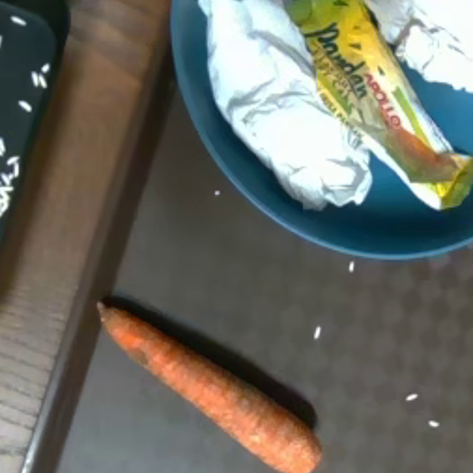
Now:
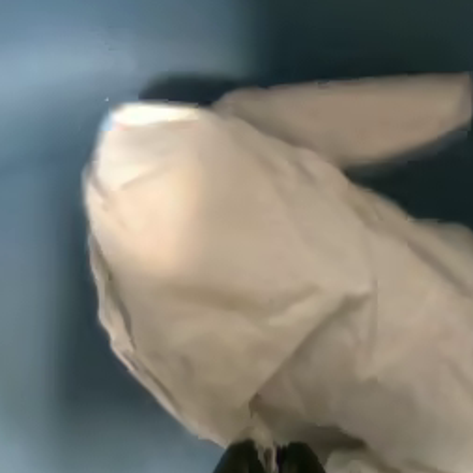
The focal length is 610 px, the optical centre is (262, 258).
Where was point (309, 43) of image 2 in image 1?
out of view
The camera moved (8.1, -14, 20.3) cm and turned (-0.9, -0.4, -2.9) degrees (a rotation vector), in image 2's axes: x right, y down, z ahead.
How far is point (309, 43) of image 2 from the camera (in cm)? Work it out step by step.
In image 1: out of view, so can't triangulate
Depth by eye ≈ 9.7 cm
